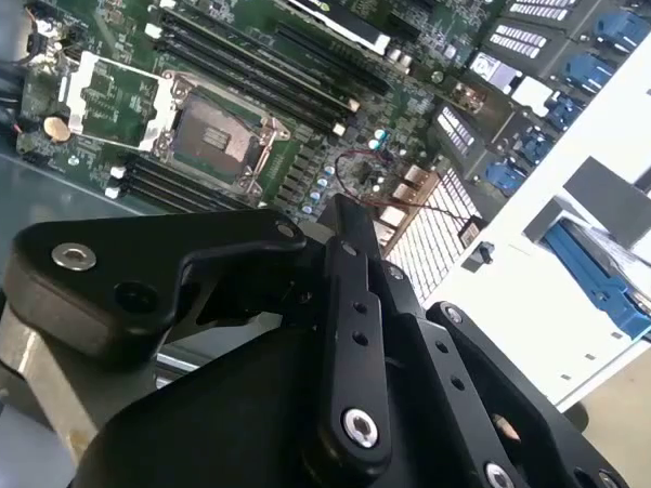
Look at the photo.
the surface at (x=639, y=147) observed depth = 13.9 inches
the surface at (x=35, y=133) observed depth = 13.5 inches
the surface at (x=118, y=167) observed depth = 13.5 inches
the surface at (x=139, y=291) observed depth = 2.9 inches
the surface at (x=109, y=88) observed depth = 12.6 inches
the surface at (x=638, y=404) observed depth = 71.8 inches
